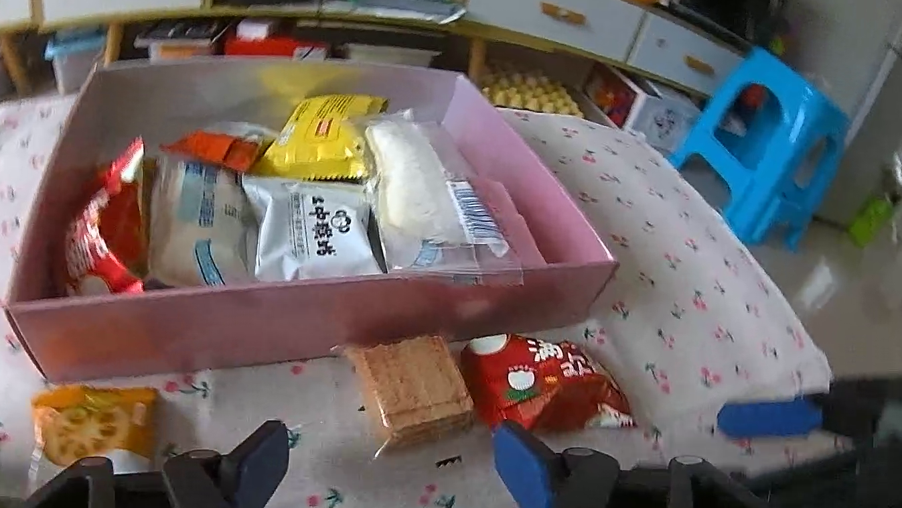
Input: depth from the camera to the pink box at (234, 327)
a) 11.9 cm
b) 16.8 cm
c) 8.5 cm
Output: b
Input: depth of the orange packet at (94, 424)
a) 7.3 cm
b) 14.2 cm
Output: b
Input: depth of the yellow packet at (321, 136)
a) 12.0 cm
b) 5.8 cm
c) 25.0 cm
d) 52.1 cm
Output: c
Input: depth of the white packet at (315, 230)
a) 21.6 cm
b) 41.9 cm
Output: a
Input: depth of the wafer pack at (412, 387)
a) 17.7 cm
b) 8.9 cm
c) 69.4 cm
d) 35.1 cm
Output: a
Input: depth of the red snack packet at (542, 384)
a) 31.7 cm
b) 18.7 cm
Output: b
